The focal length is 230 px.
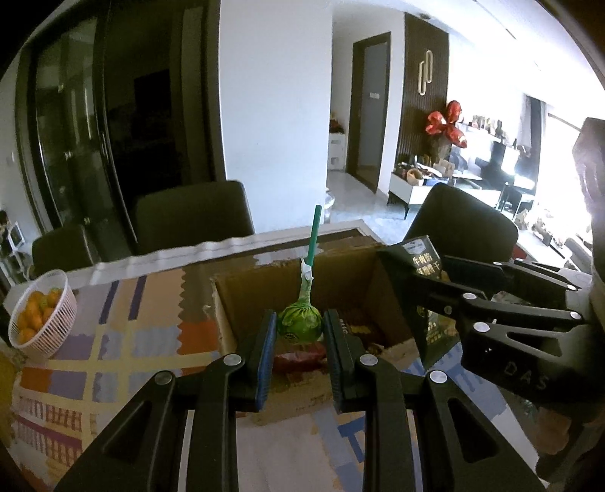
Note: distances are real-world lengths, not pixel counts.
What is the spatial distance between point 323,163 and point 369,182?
152.4 cm

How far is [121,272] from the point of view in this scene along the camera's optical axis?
44.3 cm

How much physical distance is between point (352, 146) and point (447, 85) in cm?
164.6

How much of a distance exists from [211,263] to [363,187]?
9.025 feet

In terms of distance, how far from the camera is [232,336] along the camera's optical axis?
0.260m

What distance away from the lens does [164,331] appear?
0.334 m

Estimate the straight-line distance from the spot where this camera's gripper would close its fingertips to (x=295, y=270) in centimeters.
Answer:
14.0

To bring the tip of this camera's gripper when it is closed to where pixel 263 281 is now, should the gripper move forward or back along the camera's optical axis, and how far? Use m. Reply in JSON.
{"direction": "forward", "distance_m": 0.133}

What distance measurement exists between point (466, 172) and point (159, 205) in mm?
3025

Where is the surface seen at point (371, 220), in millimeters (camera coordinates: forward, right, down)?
(2167, 700, -351)

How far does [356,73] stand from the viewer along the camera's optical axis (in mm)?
2288

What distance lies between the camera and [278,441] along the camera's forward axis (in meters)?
0.216

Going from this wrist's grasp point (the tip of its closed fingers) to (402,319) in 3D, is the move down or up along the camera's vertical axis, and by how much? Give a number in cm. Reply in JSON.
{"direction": "down", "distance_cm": 5.1}

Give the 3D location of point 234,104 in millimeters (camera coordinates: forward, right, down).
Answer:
(1223, -418, -982)

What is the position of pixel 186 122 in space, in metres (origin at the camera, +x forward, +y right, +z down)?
(1.362, -0.837, -0.989)

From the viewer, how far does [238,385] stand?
0.066m

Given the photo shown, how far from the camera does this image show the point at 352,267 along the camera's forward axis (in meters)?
0.299

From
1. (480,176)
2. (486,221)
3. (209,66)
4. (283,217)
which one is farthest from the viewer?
(480,176)

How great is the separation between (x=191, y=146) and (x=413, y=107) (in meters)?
2.067

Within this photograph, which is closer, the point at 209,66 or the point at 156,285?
the point at 156,285

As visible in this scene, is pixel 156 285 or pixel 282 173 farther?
pixel 282 173

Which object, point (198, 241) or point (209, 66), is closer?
point (198, 241)

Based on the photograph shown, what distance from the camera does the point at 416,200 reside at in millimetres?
1975

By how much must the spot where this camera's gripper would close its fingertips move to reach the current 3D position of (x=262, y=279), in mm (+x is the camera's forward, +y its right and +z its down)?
(130, -42, -9)

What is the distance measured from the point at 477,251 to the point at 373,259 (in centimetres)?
50.7

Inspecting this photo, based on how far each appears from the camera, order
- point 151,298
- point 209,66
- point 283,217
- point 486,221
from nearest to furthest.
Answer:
point 151,298 < point 486,221 < point 209,66 < point 283,217

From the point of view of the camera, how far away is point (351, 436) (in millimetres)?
220
